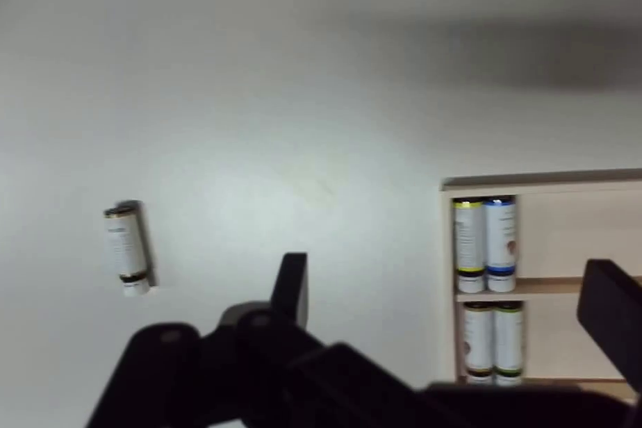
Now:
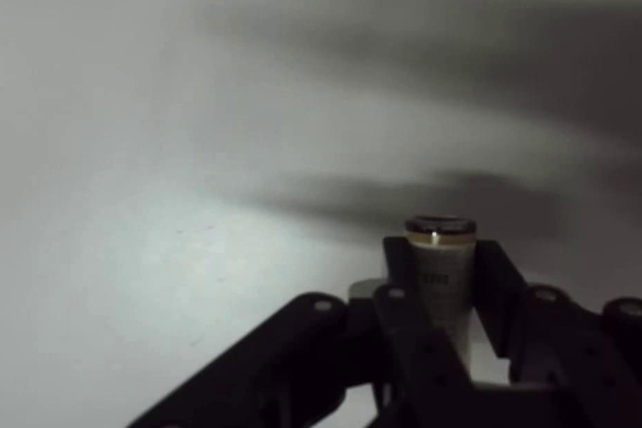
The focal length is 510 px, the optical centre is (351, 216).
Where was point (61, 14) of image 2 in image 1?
[57, 193]
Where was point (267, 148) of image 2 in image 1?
[171, 251]
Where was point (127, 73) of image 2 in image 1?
[95, 219]
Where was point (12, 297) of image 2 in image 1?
[60, 336]
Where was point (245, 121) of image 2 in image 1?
[157, 238]
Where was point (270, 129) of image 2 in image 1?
[171, 241]
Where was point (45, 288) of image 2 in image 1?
[75, 330]
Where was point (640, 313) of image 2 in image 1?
on the gripper
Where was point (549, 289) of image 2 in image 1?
on the gripper
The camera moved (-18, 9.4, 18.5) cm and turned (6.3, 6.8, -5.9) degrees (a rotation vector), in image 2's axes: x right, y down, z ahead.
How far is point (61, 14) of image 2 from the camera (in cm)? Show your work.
Match in image 1: (57, 193)
Lens distortion: small
With the camera's turn undone = (57, 193) rotated by (-6.3, -6.8, 5.9) degrees = (-28, 214)
Parallax in y = 214 - 14 = 200 px
Pixels from centre = 214 - 216 = -2 px
Depth = (focal length × move down - pixels from centre × move ahead) / parallax = (510 × 9.4 - (-2) × 18.5) / 200 = (4794 - (-37)) / 200 = 4831 / 200 = 24.2 cm
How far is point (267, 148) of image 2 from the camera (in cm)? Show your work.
Match in image 1: (171, 251)
Lens distortion: small
With the camera's turn undone = (171, 251) rotated by (-6.3, -6.8, 5.9) degrees = (91, 288)
Parallax in x = 91 - 267 = -176 px
Pixels from centre = 91 - 351 = -260 px
Depth = (focal length × move right - pixels from centre × move ahead) / parallax = (510 × (-18) - (-260) × 18.5) / (-176) = (-9180 - (-4810)) / (-176) = -4370 / (-176) = 24.8 cm
